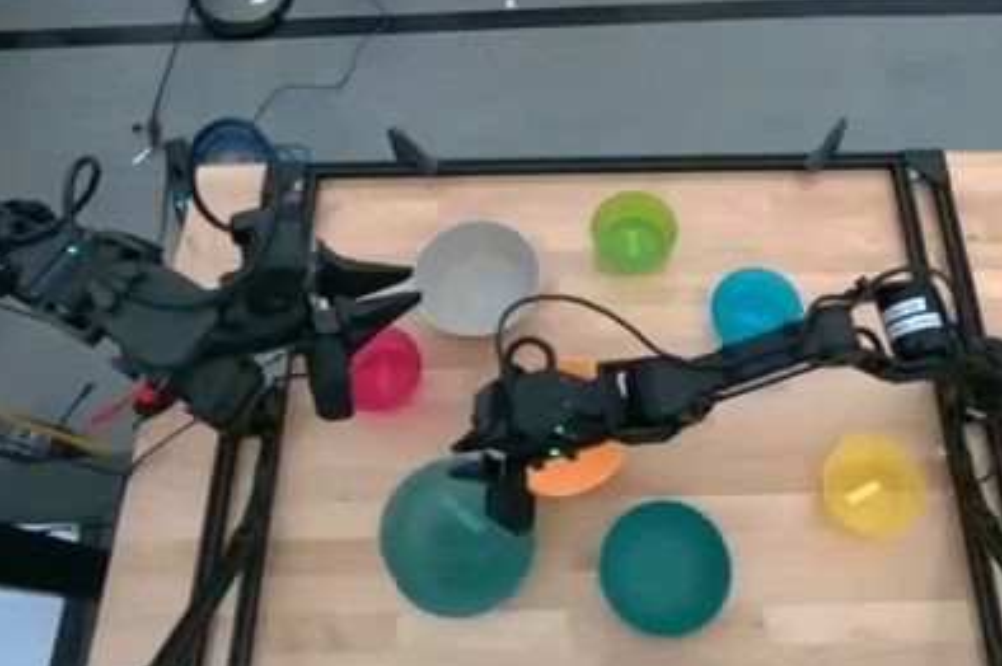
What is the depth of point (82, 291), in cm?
56.2
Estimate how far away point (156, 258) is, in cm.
56.6
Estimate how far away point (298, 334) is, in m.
0.613
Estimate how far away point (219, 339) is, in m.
0.588
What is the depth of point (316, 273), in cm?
64.9
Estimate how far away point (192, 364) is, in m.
0.593
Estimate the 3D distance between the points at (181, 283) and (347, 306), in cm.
12.4
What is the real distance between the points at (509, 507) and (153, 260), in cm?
39.5
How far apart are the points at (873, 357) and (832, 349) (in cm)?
3.9
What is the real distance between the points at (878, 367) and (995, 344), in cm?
27.7
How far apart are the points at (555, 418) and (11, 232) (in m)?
0.464
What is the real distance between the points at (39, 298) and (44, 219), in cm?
23.0
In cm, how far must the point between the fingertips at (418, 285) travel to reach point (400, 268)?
2.1
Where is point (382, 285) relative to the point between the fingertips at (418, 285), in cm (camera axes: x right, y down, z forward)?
-3.1, 0.0, 0.5
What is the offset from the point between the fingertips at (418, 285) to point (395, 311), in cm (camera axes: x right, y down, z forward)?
-1.3, 2.0, -2.4
